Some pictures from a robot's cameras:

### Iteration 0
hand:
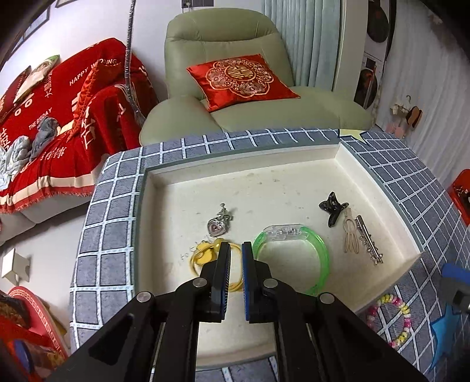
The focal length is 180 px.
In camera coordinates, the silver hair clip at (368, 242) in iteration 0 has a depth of 16 cm.

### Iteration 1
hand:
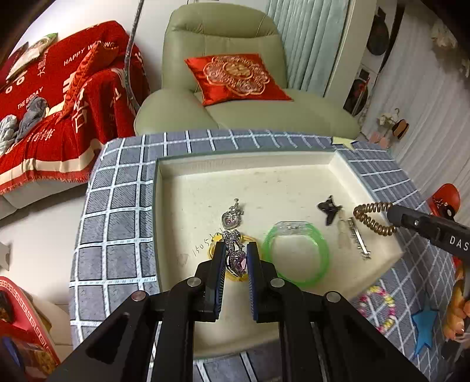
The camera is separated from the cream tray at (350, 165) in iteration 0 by 24 cm.
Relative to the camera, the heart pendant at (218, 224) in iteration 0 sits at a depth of 18 cm.
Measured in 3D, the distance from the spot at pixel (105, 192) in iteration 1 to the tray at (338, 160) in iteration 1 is 37 cm.
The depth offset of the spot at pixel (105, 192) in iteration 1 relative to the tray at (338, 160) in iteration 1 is -8 cm.
